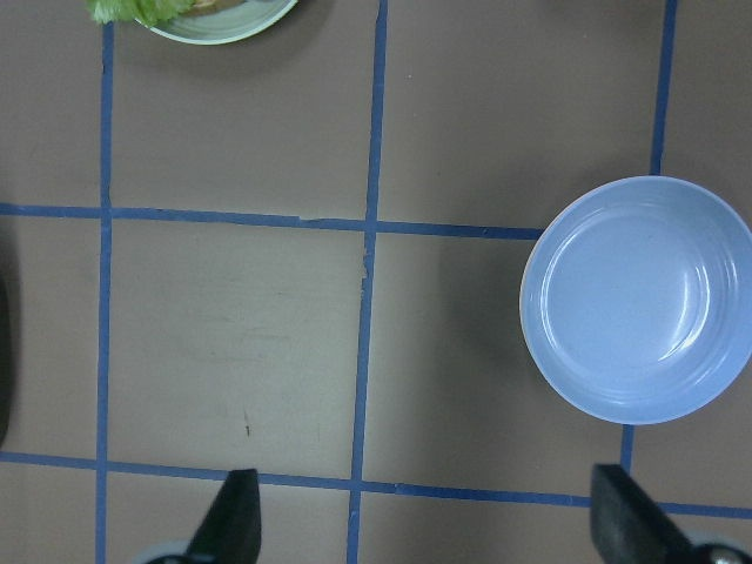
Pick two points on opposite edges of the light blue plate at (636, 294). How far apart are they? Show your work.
Actual size ≈ 20.5 cm
Opposite edges: (636, 178), (636, 423)
Size in pixels = 423 − 178 = 245 px
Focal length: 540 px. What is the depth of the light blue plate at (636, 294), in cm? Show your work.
Depth = focal length × actual size ÷ size in pixels = 540 × 20.5 ÷ 245 = 45.2 cm
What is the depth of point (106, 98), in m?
0.489
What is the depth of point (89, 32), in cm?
48.5
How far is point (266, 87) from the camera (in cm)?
48.0
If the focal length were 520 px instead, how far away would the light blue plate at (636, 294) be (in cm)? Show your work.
Depth = focal length × actual size ÷ size in pixels = 520 × 20.5 ÷ 245 = 43.5 cm
